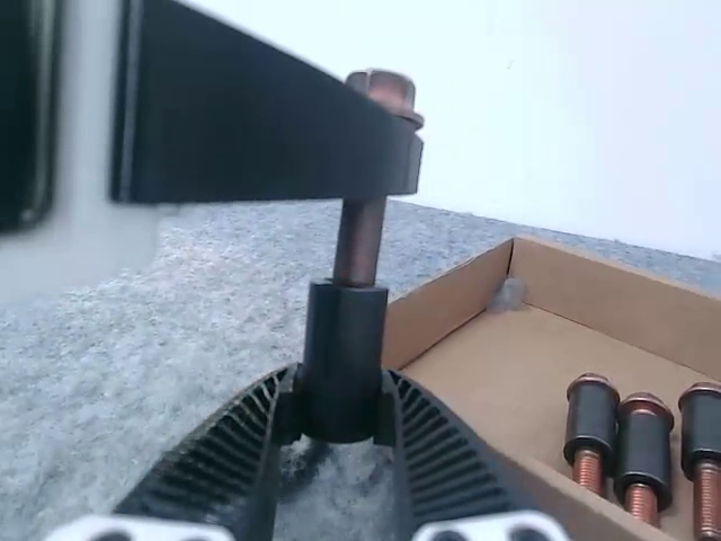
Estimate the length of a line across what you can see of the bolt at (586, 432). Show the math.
Real size ~ 1.9 cm
Edge pixels: (566, 431), (615, 435)
Size in the image = sqrt((615 - 566)**2 + (435 - 431)**2) = 49 px
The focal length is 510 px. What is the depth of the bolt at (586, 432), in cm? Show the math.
Depth = focal length * real size / size in the image = 510 * 1.9 / 49 = 19.8 cm
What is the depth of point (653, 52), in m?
0.36
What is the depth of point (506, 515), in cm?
7.8
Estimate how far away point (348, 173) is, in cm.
9.4
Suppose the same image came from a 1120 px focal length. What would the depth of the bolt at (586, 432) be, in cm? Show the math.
Depth = focal length * real size / size in the image = 1120 * 1.9 / 49 = 43.4 cm
